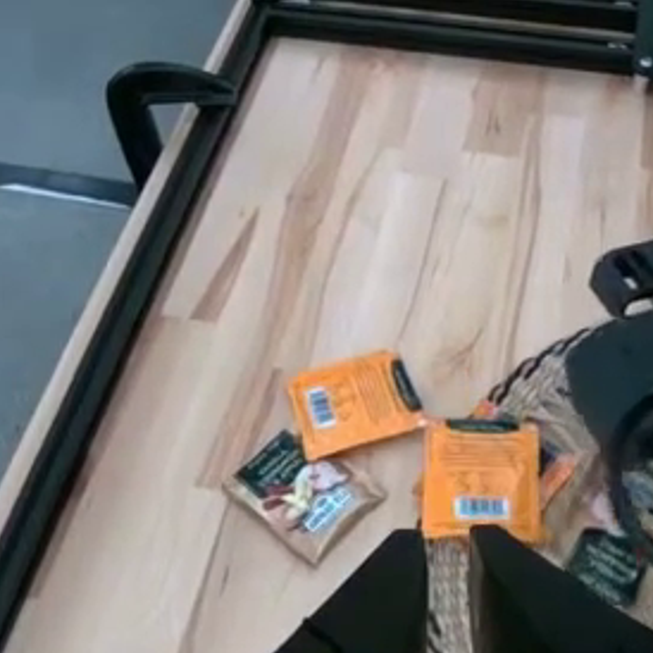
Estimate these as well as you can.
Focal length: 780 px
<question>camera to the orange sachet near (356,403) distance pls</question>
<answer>roughly 18.7 inches</answer>
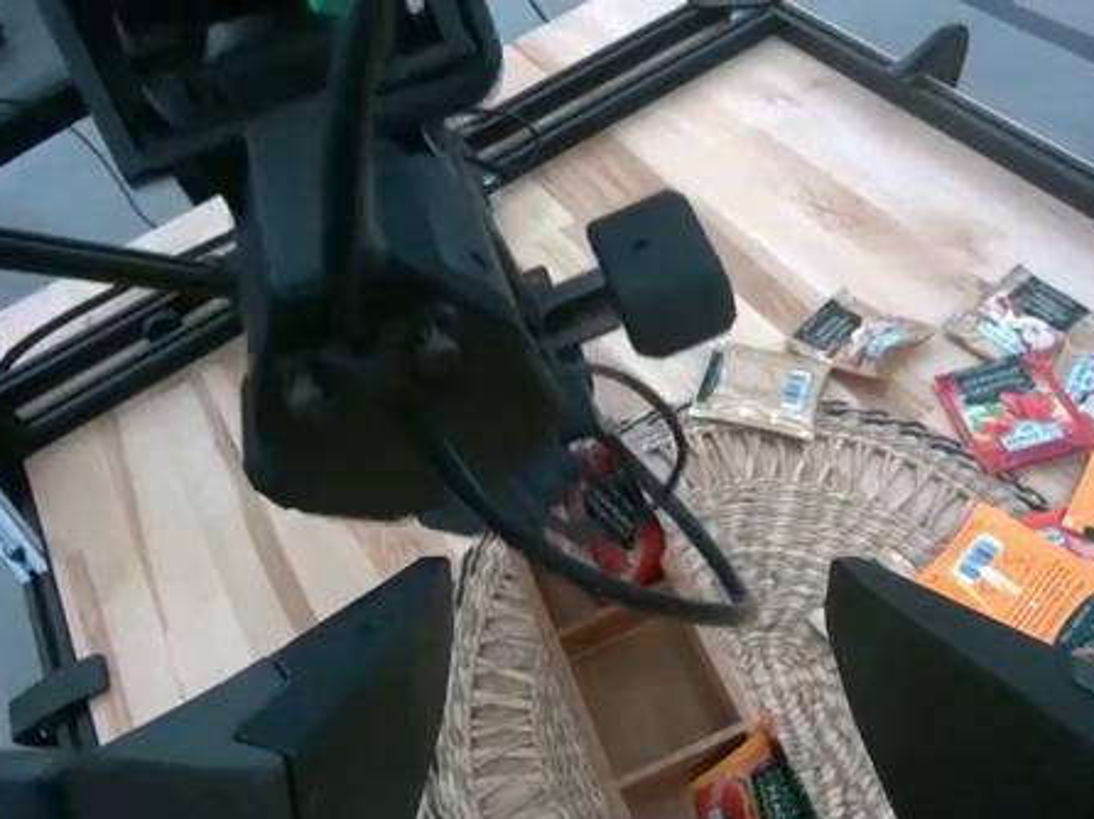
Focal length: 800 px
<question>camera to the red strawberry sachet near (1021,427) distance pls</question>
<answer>roughly 18.2 inches</answer>
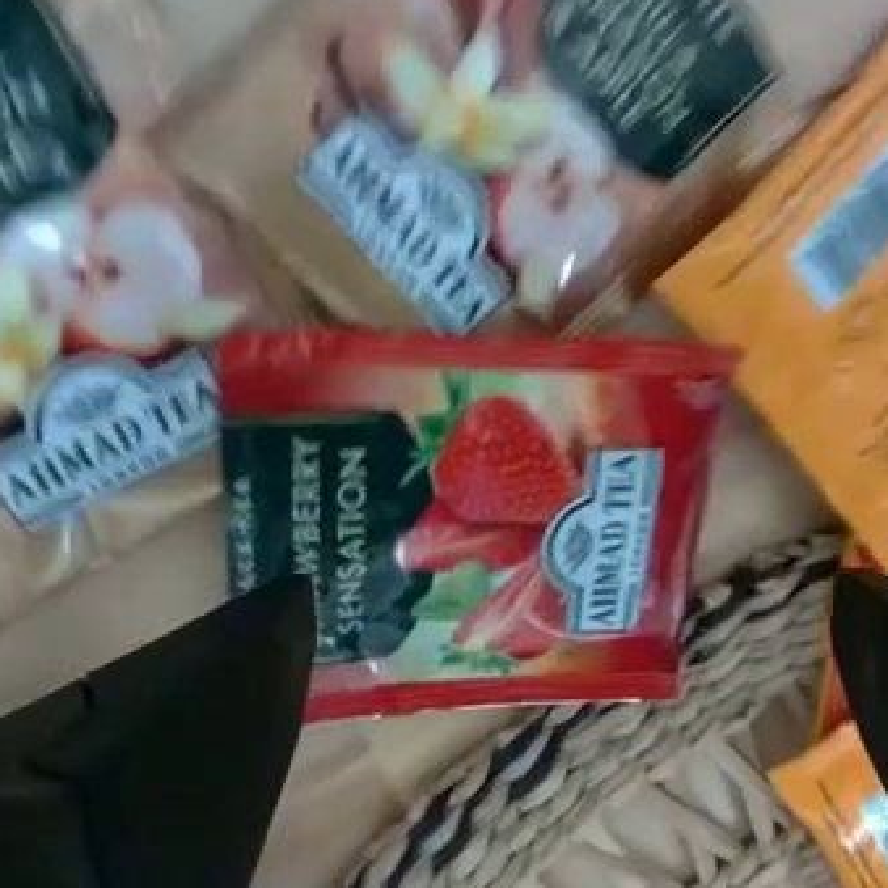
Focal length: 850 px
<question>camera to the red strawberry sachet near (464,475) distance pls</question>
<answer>roughly 5.0 inches</answer>
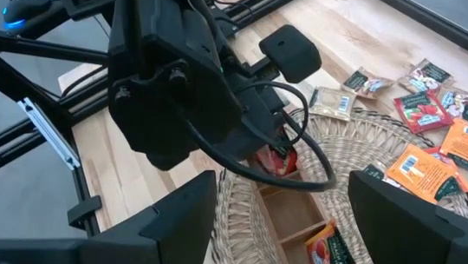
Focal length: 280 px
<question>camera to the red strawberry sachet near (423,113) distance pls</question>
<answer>roughly 18.1 inches</answer>
